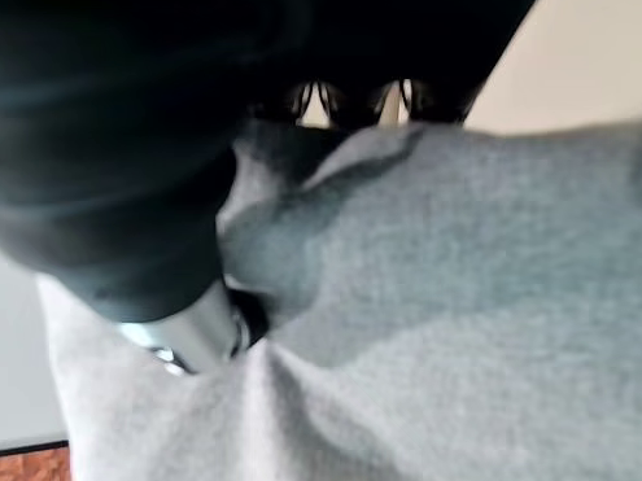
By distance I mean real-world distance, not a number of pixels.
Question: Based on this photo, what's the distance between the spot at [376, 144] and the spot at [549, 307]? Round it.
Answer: 5 cm

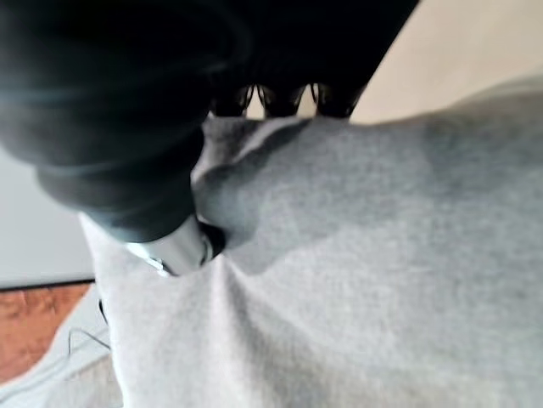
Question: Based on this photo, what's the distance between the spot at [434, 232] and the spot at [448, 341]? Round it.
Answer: 3 cm

